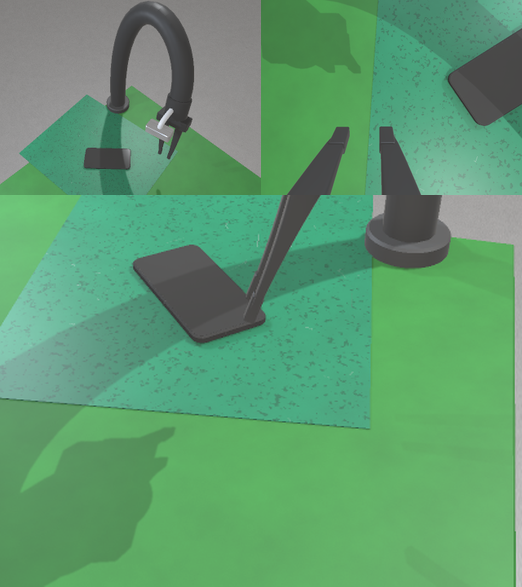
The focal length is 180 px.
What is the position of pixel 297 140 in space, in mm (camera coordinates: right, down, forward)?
(-122, 55, 235)

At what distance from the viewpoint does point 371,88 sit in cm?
23.7

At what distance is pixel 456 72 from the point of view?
0.229 metres

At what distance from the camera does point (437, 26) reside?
0.238m

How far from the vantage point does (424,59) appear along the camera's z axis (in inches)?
9.34

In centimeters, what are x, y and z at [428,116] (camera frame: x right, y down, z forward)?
(4.6, 2.4, 23.6)

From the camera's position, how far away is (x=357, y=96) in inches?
9.32

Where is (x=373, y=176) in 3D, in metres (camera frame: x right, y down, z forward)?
(-0.022, 0.097, 0.234)

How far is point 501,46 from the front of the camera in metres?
0.230

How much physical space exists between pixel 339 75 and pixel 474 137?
18.6 centimetres

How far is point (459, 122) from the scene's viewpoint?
23.6 cm

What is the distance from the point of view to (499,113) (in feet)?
0.749

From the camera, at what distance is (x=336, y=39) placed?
0.781ft

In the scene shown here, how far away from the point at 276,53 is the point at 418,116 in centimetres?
20.7
